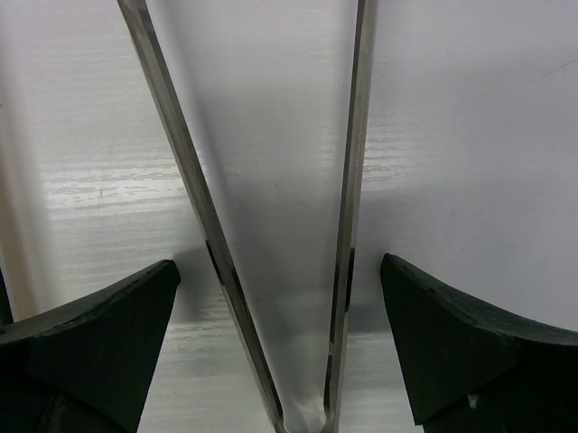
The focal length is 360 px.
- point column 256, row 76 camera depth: 13.7 centimetres
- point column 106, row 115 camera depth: 13.9 centimetres
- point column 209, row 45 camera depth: 13.5 centimetres
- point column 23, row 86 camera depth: 13.7 centimetres
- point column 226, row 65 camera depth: 13.6 centimetres
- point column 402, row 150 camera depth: 14.2 centimetres
